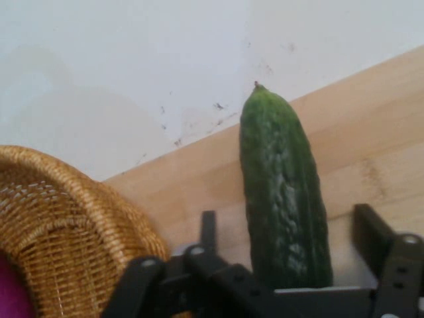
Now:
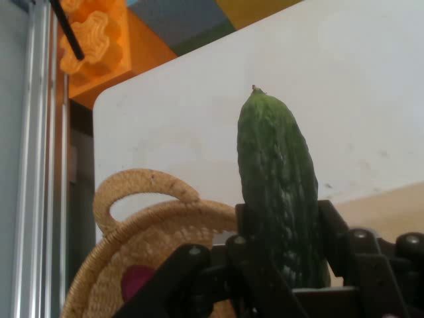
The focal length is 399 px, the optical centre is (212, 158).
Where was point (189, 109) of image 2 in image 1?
[47, 22]
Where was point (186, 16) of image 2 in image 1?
out of view
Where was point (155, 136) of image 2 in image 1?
[10, 66]
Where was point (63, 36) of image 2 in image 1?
out of view
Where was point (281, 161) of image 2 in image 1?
moved
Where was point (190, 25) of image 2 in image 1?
out of view
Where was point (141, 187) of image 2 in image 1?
out of view
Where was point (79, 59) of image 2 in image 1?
out of view
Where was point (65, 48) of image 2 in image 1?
out of view
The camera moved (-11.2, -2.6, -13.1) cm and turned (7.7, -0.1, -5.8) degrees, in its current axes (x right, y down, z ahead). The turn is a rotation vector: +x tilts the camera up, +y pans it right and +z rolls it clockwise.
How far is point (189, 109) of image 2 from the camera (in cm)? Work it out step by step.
In image 1: (47, 22)
Lens distortion: small
Corrected for the turn = (47, 22) rotated by (-7.7, 0.1, 5.8) degrees = (65, 64)
Shift in x = 65 − 189 = -124 px
Pixels from centre = 65 − 212 = -147 px
Depth = (focal length × move right − pixels from centre × move ahead) / shift = (399 × (-11.2) − (-147) × (-13.1)) / (-124) = (-4468.8 − 1925.7) / (-124) = -6394.5 / (-124) = 51.6 cm
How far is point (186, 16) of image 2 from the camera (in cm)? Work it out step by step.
In image 1: out of view, so can't triangulate
Estimated depth ≈ 83.4 cm
